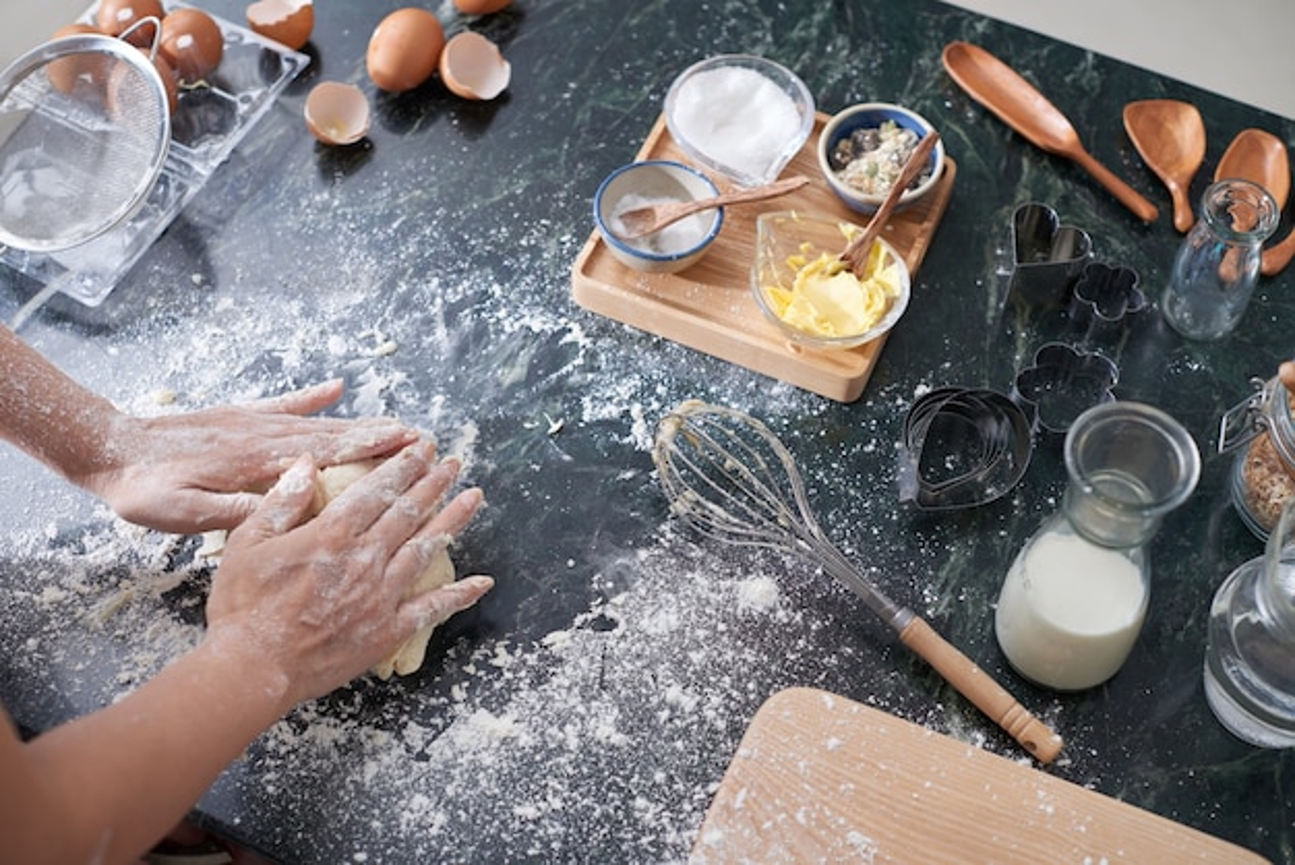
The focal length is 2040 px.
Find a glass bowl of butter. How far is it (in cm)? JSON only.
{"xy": [824, 282], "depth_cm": 118.3}
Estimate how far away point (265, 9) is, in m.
1.327
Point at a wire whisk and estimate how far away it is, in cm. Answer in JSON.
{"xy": [780, 516], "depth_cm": 110.9}
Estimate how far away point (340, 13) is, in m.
1.366
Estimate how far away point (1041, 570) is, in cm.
104.4
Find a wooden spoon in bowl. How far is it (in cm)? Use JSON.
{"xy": [687, 207], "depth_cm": 119.9}
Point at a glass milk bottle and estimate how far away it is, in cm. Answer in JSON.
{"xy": [1095, 547], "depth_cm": 103.1}
